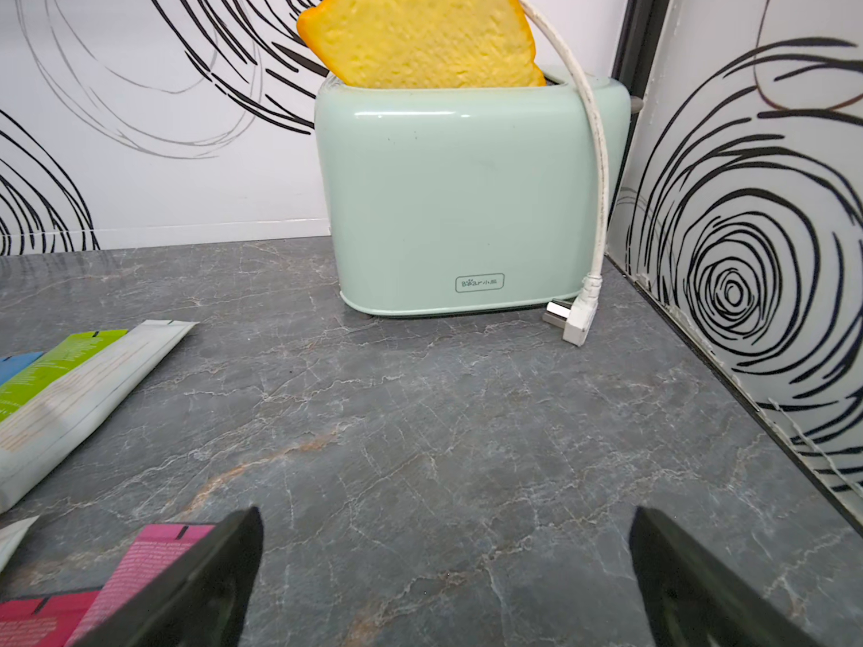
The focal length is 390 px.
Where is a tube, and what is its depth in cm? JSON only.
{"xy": [8, 461], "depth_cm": 20.2}
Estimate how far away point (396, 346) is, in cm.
30.8
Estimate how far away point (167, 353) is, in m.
0.292
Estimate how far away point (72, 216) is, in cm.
43.9
